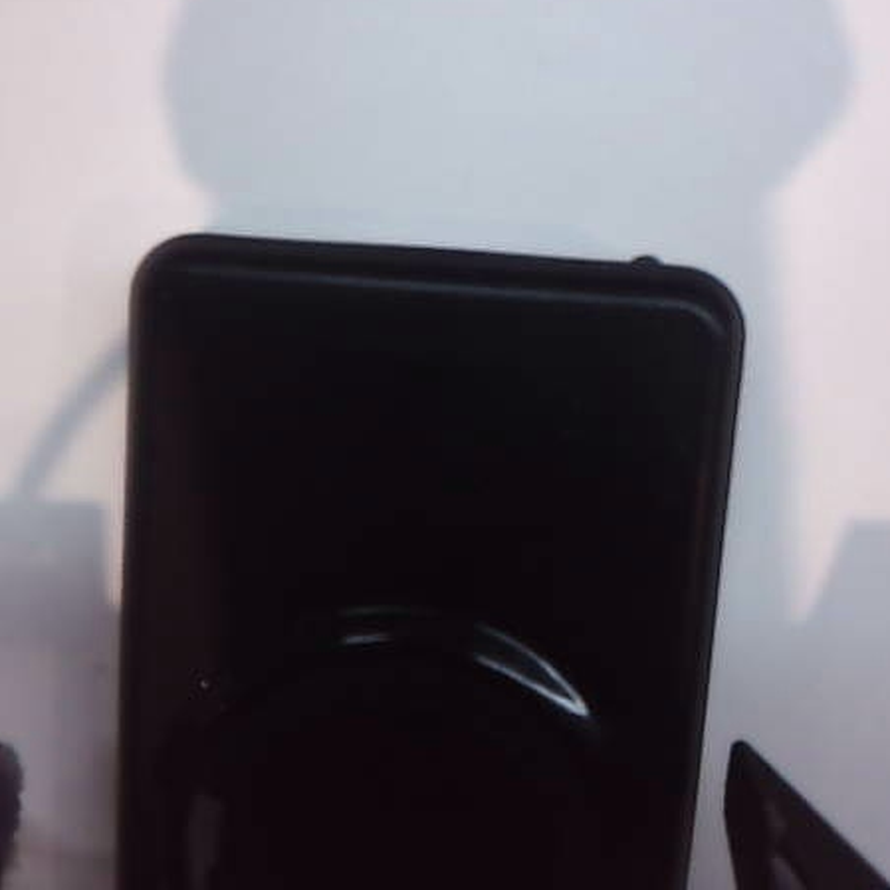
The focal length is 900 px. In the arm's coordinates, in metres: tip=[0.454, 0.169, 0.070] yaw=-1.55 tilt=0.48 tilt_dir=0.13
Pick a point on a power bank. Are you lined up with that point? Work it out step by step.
Power bank: pixel (433, 573)
Going straight down, the gripper lands at: (369, 762)
Error right in the image ≈ 0.005 m
Error up in the image ≈ 0.019 m
Image right, in the arm's axes = (cos(yaw), sin(yaw)) = (cos(-1.55), sin(-1.55)) = (0.021, -1.000)
Image up, in the arm's axes = (-sin(yaw), cos(yaw)) = (1.000, 0.021)
Move = error right × image right + error up × image up = 0.005 × (0.021, -1.000) + 0.019 × (1.000, 0.021) = (0.019, -0.005) m
Target = tip + move = (0.454, 0.169) + (0.019, -0.005) = (0.473, 0.164) m
Length of the move = √(0.019² + (-0.005)²) = 0.01965 m
Lined up (within 0.02 m)? 0.01965 < 0.02, so yes
